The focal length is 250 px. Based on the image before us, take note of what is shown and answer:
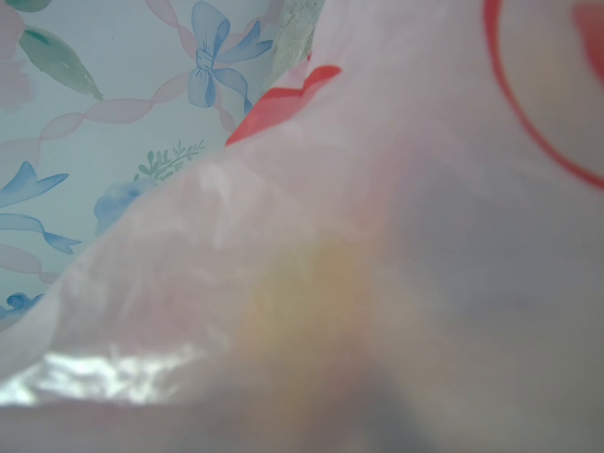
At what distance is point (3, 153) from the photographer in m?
0.345

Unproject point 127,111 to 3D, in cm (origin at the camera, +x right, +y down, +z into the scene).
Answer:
(-27.6, -17.1, 40.3)

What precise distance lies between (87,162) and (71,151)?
0.024 m

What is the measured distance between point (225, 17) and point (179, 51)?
0.094 metres

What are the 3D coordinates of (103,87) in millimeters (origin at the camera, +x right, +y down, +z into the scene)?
(-289, -191, 371)

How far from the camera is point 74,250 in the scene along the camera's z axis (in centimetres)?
47.2

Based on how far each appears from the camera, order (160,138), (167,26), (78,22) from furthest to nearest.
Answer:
(160,138)
(167,26)
(78,22)

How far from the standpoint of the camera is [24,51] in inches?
12.20

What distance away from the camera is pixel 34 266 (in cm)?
44.9

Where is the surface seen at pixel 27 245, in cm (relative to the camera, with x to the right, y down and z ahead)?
(-45.7, 2.9, 42.3)

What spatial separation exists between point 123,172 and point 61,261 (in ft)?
0.657

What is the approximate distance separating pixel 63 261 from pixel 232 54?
472 mm

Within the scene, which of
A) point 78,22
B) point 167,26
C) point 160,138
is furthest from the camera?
point 160,138

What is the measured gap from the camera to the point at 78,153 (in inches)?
15.54

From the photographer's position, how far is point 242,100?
50.4 centimetres

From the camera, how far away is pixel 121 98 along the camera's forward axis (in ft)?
1.282

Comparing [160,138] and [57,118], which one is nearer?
[57,118]

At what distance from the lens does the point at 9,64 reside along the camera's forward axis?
307mm

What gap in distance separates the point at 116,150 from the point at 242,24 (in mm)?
290

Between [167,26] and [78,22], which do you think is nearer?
[78,22]

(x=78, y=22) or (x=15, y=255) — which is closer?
(x=78, y=22)

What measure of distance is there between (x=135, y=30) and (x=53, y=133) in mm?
181

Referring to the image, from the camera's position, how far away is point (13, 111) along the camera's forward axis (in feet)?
1.081
